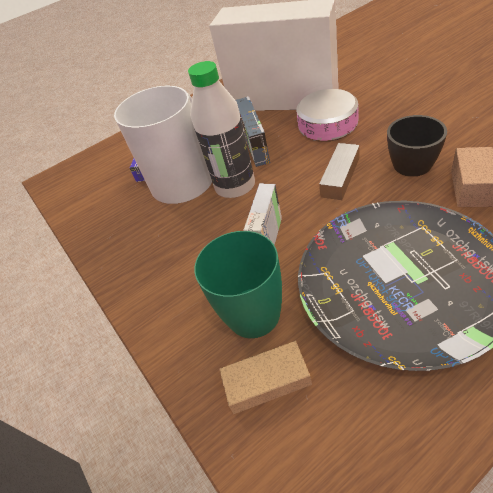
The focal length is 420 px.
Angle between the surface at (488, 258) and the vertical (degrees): 59 degrees
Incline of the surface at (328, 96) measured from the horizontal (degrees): 0 degrees
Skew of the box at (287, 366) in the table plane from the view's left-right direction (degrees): 15 degrees
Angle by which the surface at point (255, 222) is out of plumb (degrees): 90 degrees
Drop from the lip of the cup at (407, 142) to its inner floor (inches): 1.8 inches
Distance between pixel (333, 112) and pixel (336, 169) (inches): 4.1 inches
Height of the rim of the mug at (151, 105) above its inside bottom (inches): 4.3 inches
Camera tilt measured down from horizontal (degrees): 46 degrees
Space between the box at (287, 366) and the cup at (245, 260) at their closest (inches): 0.9 inches
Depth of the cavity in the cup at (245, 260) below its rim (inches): 3.0 inches
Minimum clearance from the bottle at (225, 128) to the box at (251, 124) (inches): 0.5 inches
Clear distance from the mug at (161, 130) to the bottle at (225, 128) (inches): 0.2 inches
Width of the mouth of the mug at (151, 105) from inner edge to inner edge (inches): 3.4 inches
